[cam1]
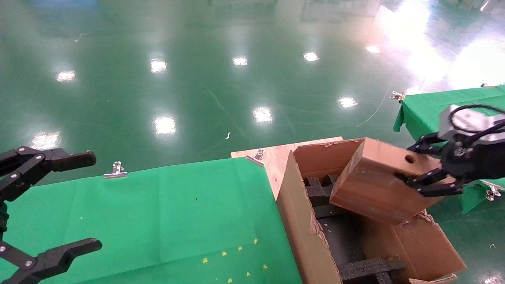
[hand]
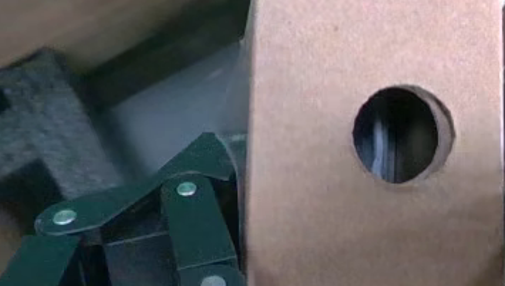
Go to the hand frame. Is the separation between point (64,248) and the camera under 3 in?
no

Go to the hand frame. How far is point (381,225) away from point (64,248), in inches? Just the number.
2.2

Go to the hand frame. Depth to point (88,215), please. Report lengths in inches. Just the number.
4.5

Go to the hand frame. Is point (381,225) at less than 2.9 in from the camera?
no

